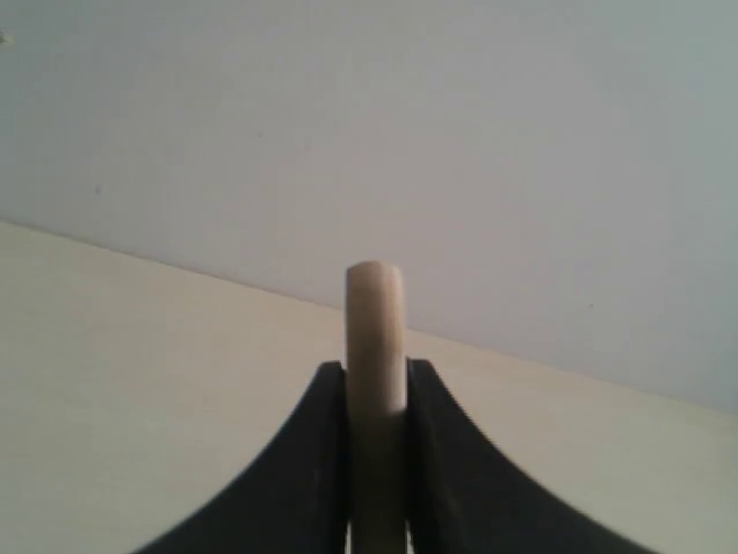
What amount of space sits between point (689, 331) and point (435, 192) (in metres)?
0.371

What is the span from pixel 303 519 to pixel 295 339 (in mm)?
379

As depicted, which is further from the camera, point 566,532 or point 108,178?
point 108,178

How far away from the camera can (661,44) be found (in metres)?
0.443

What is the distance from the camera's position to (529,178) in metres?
0.483

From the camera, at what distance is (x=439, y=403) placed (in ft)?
0.318

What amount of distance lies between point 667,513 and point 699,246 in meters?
0.259

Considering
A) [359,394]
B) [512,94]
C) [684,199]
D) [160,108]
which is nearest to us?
[359,394]

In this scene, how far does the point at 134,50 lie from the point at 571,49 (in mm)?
311

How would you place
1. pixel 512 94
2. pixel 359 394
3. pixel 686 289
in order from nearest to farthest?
1. pixel 359 394
2. pixel 512 94
3. pixel 686 289

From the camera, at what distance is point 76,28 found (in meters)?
0.346

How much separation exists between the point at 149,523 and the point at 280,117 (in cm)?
26.6

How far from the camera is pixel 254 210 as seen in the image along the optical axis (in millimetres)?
439

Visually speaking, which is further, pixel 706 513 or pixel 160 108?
pixel 706 513

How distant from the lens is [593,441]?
51.8cm

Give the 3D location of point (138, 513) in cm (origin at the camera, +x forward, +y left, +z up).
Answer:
(26.8, 10.5, -10.7)

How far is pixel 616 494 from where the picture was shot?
46.1 centimetres

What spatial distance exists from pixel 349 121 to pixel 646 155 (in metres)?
0.269

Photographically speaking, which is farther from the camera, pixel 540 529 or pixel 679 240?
pixel 679 240

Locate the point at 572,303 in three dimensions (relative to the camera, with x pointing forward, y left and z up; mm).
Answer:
(578, -204, -26)

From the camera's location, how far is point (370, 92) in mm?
409

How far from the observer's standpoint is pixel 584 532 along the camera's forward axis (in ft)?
0.207

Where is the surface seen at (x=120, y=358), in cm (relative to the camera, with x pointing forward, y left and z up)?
(34.3, 14.8, -4.8)
